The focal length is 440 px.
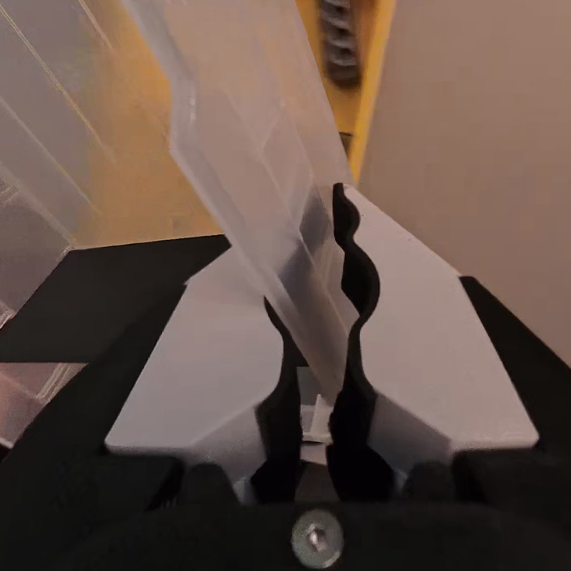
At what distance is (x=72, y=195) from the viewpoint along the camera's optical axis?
0.779 feet

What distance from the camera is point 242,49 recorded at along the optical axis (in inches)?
3.61

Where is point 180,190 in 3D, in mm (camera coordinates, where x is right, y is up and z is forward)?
(-51, 49, 221)

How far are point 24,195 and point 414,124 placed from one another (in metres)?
0.329

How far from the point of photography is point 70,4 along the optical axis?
171 mm

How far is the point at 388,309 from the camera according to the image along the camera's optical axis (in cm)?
8.9

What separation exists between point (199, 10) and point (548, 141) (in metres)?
0.407

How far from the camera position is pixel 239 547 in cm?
5.4

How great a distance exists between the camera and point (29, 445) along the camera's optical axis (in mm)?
72

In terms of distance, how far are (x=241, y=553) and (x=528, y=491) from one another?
0.124 ft

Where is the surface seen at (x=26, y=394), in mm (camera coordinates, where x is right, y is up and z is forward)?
(-134, -55, 254)

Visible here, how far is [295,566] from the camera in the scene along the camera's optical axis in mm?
53

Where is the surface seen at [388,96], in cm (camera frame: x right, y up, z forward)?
(10.2, 18.6, 40.1)

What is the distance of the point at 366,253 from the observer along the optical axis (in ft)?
0.337

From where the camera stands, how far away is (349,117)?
411mm
